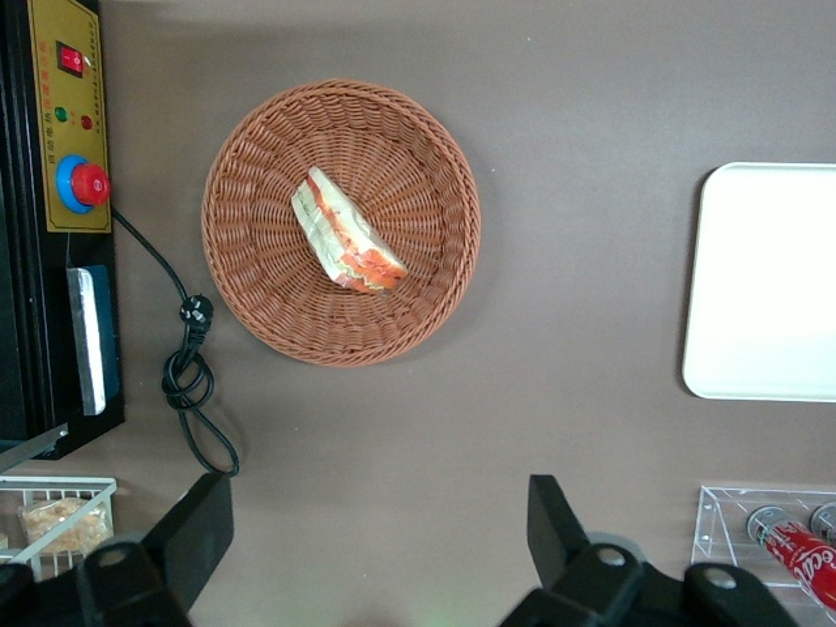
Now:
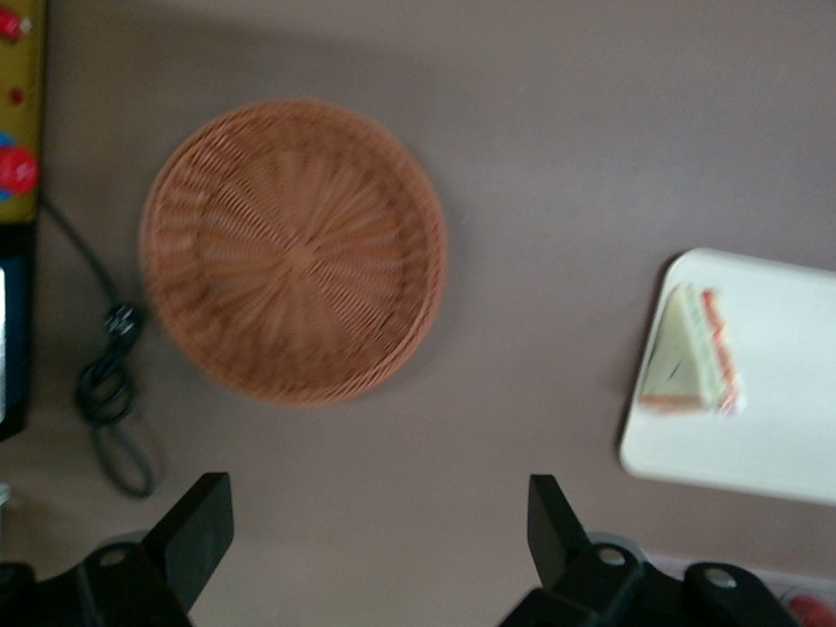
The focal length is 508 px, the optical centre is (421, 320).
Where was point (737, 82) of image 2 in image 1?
out of view
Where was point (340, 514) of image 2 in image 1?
[413, 472]
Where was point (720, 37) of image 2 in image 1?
out of view
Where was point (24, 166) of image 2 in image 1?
[98, 182]
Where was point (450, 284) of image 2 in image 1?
[487, 234]
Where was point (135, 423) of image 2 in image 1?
[216, 406]
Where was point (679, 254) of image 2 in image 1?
[712, 170]
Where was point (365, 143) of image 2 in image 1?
[388, 109]
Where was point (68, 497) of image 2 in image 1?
[167, 481]
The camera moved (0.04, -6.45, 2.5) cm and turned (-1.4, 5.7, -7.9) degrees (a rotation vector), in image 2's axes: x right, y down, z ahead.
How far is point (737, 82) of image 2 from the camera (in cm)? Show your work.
Same point in image 1: out of view, so can't triangulate
Depth ≈ 52.5 cm
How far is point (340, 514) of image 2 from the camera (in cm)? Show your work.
Same point in image 1: (413, 472)
Lens distortion: small
Without the rotation = (413, 472) rotated by (1.4, -5.7, 7.9) degrees = (343, 454)
Shift in y = 454 - 514 = -60 px
Pixels from centre = 454 - 320 = 134 px
Depth = (focal length * move down - pixels from centre * move ahead) / shift = (508 * (-6.45) - 134 * 2.5) / (-60) = (-3276.6 - 335) / (-60) = -3611.6 / (-60) = 60.2 cm
